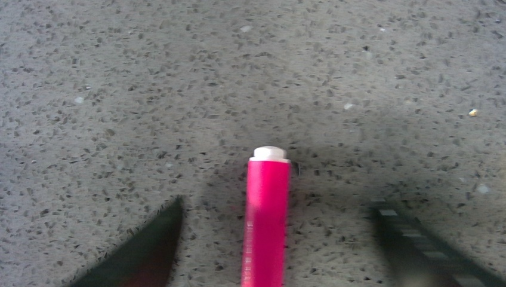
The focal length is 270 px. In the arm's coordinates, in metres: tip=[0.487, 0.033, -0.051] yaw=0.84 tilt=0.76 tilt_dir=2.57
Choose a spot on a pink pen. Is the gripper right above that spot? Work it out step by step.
Pink pen: pixel (269, 164)
Going straight down, the gripper lands at: (276, 206)
Error right in the image ≈ -0.002 m
Error up in the image ≈ 0.014 m
Image right, in the arm's axes = (cos(yaw), sin(yaw)) = (cos(0.84), sin(0.84)) = (0.667, 0.745)
Image up, in the arm's axes = (-sin(yaw), cos(yaw)) = (-0.745, 0.667)
Move = error right × image right + error up × image up = -0.002 × (0.667, 0.745) + 0.014 × (-0.745, 0.667) = (-0.012, 0.008) m
Target = tip + move = (0.487, 0.033) + (-0.012, 0.008) = (0.475, 0.041) m
Length of the move = √((-0.012)² + 0.008²) = 0.014 m
Lined up (within 0.02 m)? 0.014 < 0.02, so yes
